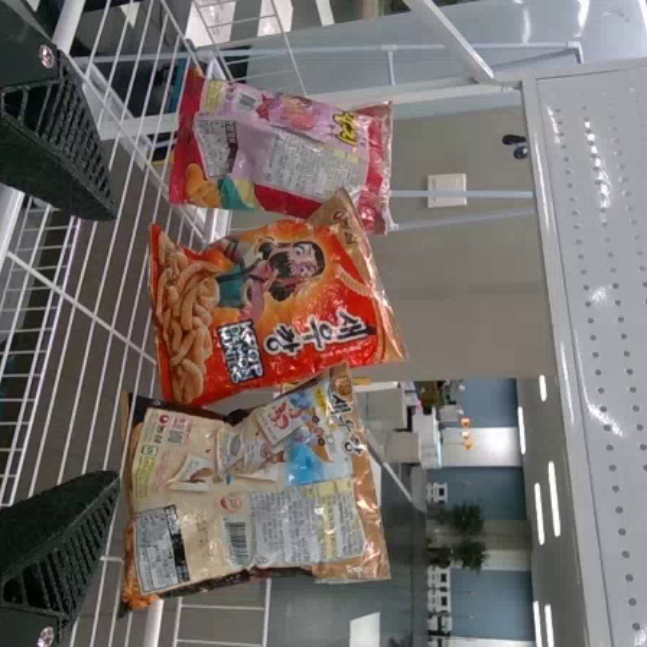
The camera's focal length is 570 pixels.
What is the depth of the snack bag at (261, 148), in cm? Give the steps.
Real span ≈ 21.1 cm
Edges: (178, 135), (389, 168)
Span in the image = √((389 − 178)² + (168 − 135)²) = 214 px
Depth = focal length × real span / span in the image = 570 × 21.1 / 214 = 56.2 cm
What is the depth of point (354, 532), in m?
0.433
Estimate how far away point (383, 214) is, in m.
0.567
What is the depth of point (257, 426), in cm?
45.3
